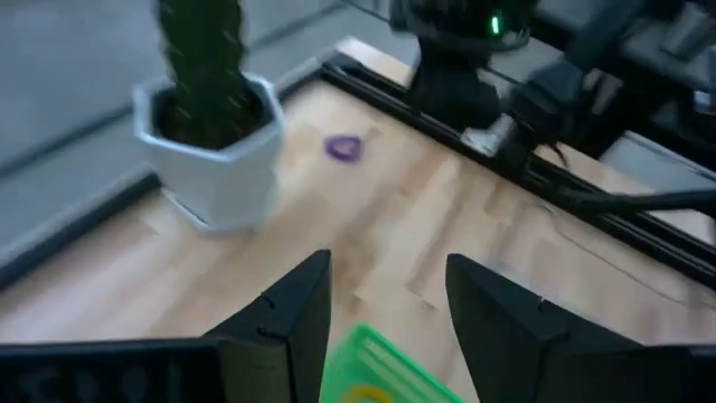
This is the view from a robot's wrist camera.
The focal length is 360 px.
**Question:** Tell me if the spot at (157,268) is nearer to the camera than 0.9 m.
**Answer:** Yep

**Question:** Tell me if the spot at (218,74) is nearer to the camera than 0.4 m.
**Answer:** Yep

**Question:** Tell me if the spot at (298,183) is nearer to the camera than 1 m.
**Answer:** Yep

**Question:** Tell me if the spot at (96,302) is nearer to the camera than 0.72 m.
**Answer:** Yep

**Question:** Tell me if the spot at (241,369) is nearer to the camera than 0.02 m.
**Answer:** Nope

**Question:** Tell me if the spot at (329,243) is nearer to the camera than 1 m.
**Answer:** Yep

